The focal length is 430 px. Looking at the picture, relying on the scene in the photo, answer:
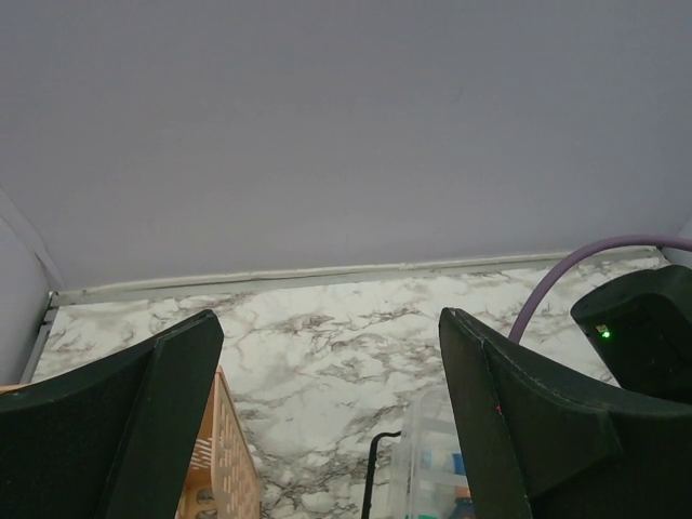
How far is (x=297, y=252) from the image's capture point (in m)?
0.725

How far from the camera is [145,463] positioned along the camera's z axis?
0.093 metres

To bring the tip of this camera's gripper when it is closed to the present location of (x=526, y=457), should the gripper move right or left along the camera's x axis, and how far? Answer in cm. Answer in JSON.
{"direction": "right", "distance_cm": 4.1}

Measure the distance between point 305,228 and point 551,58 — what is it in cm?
41.8

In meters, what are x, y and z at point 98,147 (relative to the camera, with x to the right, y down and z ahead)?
(-0.320, -0.150, 0.535)

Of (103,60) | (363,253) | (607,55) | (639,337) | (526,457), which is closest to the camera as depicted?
(526,457)

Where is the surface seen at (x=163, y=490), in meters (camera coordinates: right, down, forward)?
(-0.046, 0.055, 0.103)

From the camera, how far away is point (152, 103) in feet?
1.651

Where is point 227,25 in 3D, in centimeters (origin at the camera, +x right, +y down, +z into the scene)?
(-13.2, -25.9, 45.4)

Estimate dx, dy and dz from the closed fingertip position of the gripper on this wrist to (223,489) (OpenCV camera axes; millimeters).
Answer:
(-86, 146, 159)

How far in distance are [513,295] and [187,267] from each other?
562mm

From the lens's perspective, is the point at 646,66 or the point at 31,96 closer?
the point at 31,96

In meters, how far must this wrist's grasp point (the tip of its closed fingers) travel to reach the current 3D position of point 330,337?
0.522

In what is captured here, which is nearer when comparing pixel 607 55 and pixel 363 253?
pixel 607 55

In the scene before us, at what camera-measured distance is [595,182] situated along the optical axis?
0.709 meters

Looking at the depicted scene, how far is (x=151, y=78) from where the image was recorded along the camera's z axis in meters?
0.482

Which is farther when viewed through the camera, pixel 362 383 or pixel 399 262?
pixel 399 262

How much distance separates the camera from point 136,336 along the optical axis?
64.4 centimetres

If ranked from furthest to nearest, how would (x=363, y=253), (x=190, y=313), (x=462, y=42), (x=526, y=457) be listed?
(x=363, y=253) > (x=190, y=313) > (x=462, y=42) > (x=526, y=457)

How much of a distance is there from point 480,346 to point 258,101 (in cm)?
49.3

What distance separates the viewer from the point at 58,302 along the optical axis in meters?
0.690

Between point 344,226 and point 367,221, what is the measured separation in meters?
0.038

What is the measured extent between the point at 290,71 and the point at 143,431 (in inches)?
19.23

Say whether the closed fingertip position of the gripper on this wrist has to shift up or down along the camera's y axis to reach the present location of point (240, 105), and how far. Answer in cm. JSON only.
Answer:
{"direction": "up", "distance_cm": 21.6}

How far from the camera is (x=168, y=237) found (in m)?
0.659

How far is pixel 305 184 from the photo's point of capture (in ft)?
2.051

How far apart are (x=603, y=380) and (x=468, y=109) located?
1.476 ft
